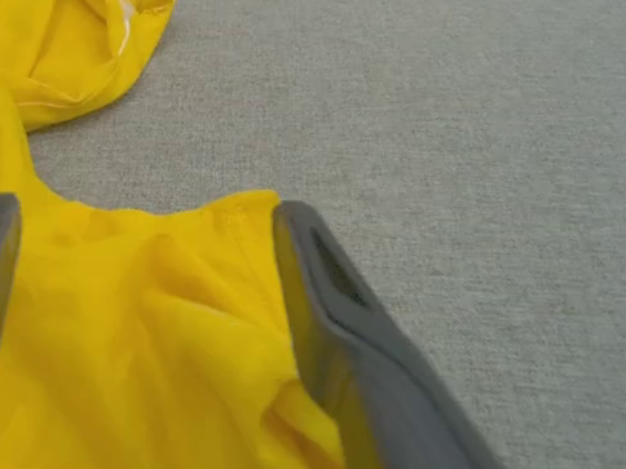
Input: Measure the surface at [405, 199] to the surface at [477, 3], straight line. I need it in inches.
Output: Around 6.3 inches.
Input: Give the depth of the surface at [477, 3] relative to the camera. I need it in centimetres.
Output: Around 33.3 centimetres.
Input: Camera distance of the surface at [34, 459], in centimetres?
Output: Around 14.4 centimetres.
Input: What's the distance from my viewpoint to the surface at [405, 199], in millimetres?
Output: Around 219 millimetres.
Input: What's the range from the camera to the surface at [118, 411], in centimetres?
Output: Around 14.4 centimetres.
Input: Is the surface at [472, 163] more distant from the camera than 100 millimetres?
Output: Yes.
